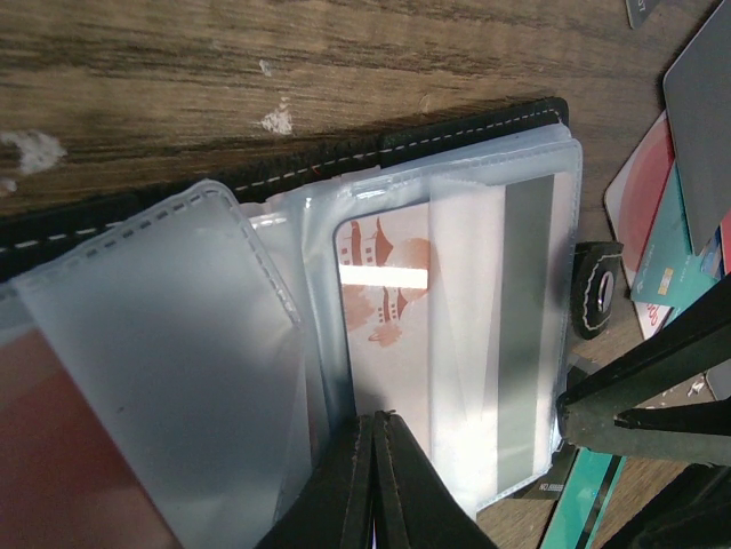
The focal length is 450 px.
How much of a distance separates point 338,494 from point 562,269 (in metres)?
0.070

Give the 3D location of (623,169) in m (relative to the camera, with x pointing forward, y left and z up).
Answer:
(0.139, -0.079, 0.034)

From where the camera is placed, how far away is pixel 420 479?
6.4 centimetres

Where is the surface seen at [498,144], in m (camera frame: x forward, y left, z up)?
(0.090, -0.026, 0.027)

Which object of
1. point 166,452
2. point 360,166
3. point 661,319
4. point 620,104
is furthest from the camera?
point 661,319

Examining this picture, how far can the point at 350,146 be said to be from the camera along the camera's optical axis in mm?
79

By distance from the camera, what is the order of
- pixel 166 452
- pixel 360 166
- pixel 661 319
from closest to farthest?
pixel 166 452 → pixel 360 166 → pixel 661 319

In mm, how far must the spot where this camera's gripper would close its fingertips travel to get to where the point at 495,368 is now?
32

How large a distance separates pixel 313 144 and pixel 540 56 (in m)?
0.064

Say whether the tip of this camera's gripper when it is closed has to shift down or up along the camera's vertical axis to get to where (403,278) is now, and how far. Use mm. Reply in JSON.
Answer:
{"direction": "up", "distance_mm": 35}

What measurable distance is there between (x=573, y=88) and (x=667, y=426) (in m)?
0.094

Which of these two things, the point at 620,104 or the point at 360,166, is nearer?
the point at 360,166

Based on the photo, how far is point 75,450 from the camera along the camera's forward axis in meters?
0.054

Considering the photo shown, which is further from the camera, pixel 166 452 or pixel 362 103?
pixel 362 103

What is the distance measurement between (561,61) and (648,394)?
0.087 meters

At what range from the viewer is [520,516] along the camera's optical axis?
16.1cm

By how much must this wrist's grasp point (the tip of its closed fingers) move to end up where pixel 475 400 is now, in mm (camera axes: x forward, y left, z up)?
(8, -24, 6)

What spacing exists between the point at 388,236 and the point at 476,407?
0.166 ft

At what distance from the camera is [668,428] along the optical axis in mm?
120

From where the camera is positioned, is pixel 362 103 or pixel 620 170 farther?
pixel 620 170

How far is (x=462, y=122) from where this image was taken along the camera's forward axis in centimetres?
9.3

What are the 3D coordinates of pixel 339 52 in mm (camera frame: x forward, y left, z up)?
(75, 5, 38)

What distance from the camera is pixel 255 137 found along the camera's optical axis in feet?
0.232

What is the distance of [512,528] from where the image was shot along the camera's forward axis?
0.160m

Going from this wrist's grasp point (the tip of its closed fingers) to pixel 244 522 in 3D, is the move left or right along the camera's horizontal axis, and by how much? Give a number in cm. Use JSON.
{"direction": "left", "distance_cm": 2.0}

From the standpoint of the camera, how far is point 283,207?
0.069 m
